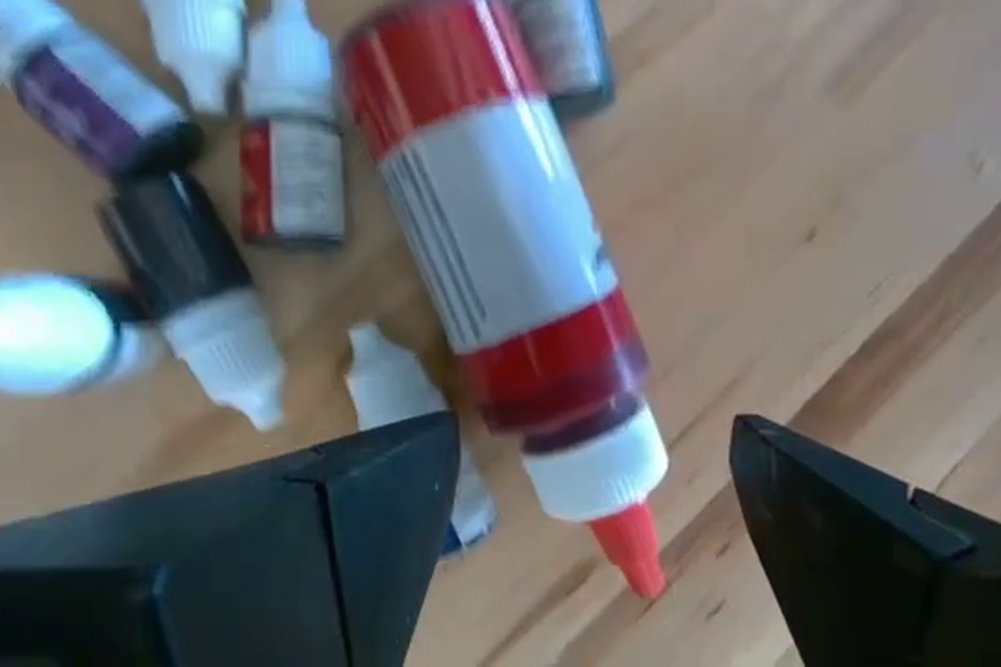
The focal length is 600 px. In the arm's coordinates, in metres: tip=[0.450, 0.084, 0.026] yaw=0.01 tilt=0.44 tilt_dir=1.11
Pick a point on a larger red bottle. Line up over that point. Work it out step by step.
Larger red bottle: pixel (481, 221)
Going straight down, the gripper lands at: (604, 436)
Error right in the image: about -0.024 m
Error up in the image: about 0.037 m
Image right, in the arm's axes = (cos(yaw), sin(yaw)) = (cos(0.01), sin(0.01)) = (1.000, 0.010)
Image up, in the arm's axes = (-sin(yaw), cos(yaw)) = (-0.010, 1.000)
Move = error right * image right + error up * image up = -0.024 * (1.000, 0.010) + 0.037 * (-0.010, 1.000) = (-0.024, 0.037) m
Target = tip + move = (0.450, 0.084) + (-0.024, 0.037) = (0.426, 0.121) m
Distance to move = sqrt((-0.024)^2 + 0.037^2) = 0.044 m
Lined up before the move (within 0.02 m)? 0.044 >= 0.02, so no
